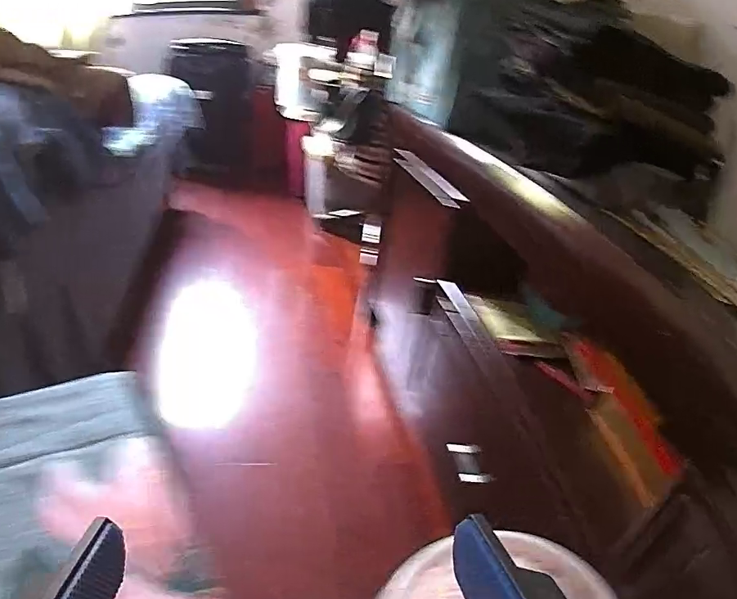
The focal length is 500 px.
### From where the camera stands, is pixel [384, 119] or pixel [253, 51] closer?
pixel [384, 119]

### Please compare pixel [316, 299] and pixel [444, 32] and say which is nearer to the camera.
pixel [444, 32]

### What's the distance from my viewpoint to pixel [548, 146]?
622 mm

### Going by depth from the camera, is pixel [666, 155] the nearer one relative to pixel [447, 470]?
yes

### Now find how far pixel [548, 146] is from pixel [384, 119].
1077 mm

